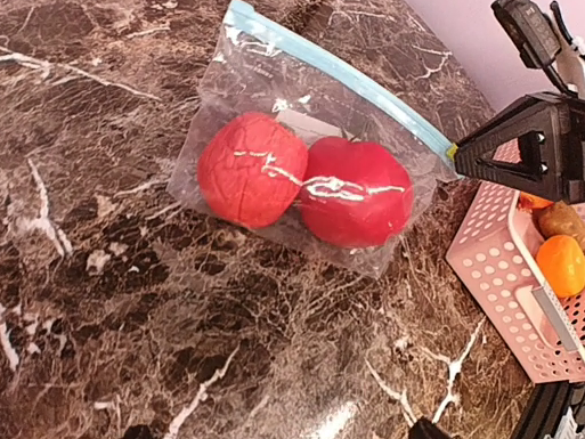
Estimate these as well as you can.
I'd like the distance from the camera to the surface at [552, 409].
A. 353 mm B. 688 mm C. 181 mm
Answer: A
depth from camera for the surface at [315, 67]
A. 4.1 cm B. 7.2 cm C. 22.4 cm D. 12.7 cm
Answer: C
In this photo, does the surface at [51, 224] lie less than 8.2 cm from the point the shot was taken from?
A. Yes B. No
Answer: B
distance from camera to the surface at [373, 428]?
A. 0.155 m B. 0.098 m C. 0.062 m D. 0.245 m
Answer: D
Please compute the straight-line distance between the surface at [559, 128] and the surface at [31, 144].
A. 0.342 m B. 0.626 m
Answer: A
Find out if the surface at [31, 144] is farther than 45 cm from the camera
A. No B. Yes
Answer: A
